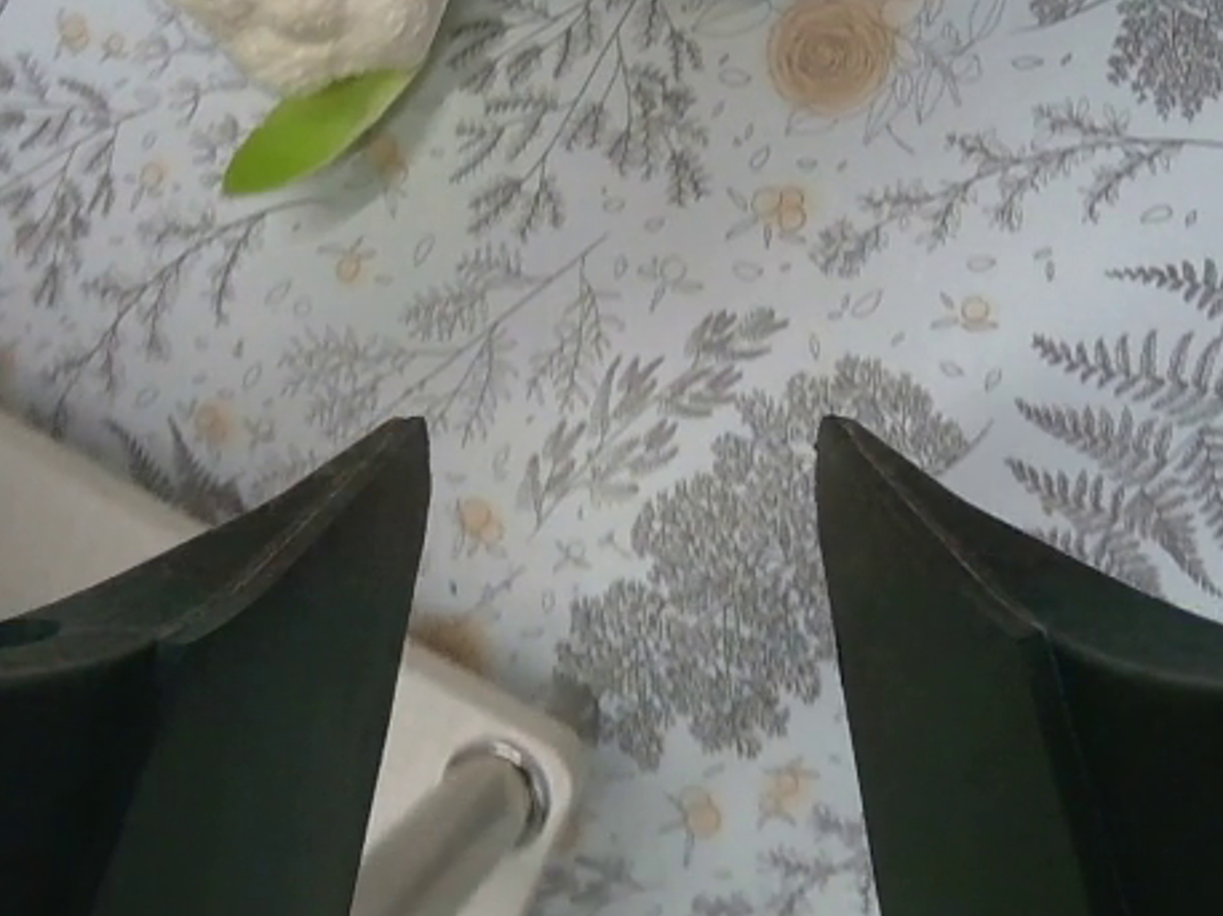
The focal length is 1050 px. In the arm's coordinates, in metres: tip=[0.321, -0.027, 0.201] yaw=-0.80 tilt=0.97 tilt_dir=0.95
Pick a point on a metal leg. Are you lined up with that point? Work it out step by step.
Metal leg: at (487, 807)
Spot straight below the gripper: (778, 413)
Gap right in the image ~ -0.059 m
Gap up in the image ~ -0.094 m
Image right, in the arm's axes = (cos(yaw), sin(yaw)) = (cos(-0.80), sin(-0.80)) = (0.697, -0.717)
Image up, in the arm's axes = (-sin(yaw), cos(yaw)) = (0.717, 0.697)
Move = gap right * image right + gap up * image up = -0.059 * (0.697, -0.717) + (-0.094) * (0.717, 0.697) = (-0.109, -0.023) m
Target = tip + move = (0.321, -0.027) + (-0.109, -0.023) = (0.212, -0.050) m
Distance to move = sqrt((-0.109)**2 + (-0.023)**2) = 0.111 m
Lined up (within 0.02 m)? 0.111 >= 0.02, so no
